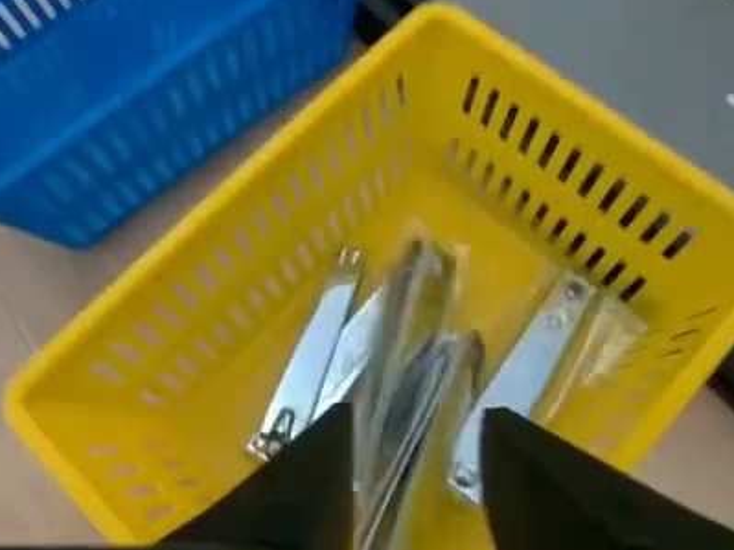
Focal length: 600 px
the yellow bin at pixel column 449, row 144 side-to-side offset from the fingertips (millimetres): right 19
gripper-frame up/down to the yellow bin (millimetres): up 43
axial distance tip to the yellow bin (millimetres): 102
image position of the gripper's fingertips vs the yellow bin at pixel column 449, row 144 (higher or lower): lower
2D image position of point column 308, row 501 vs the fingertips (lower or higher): lower
